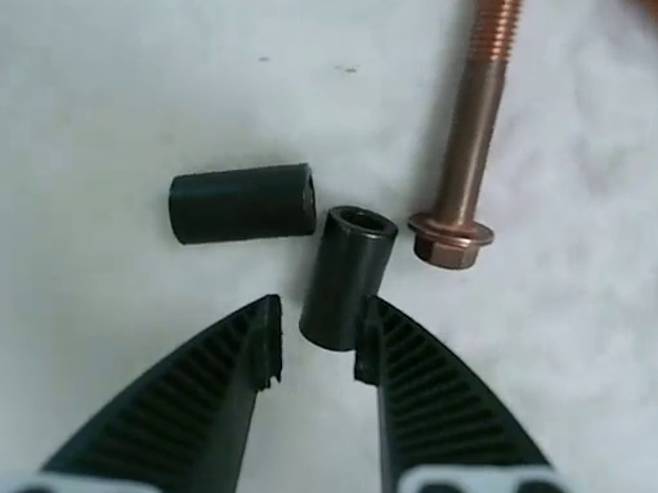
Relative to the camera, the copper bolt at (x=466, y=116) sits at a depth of 133 millimeters.
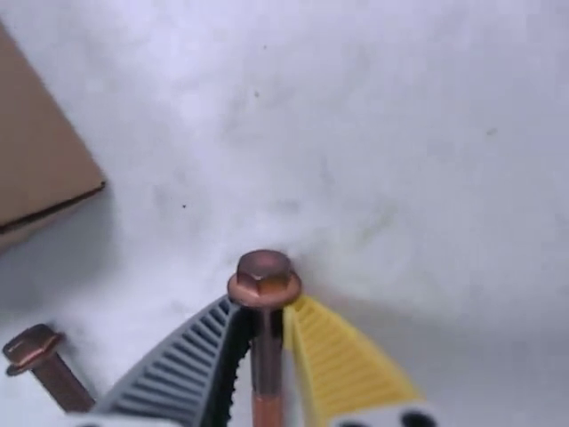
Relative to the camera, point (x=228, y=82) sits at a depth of 105 millimeters.
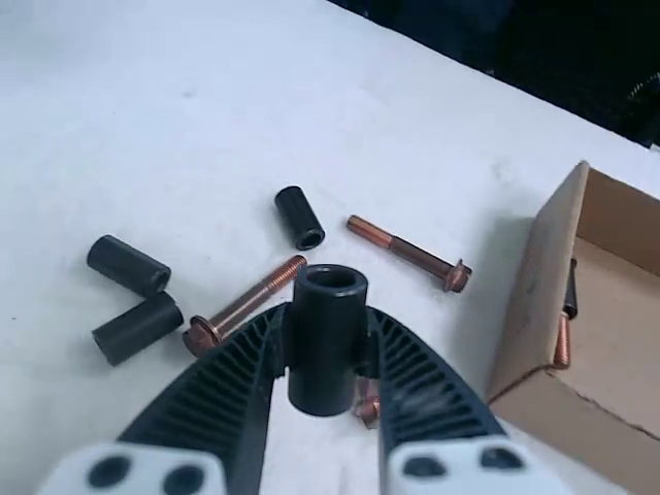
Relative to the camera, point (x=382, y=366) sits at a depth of 105 millimeters.
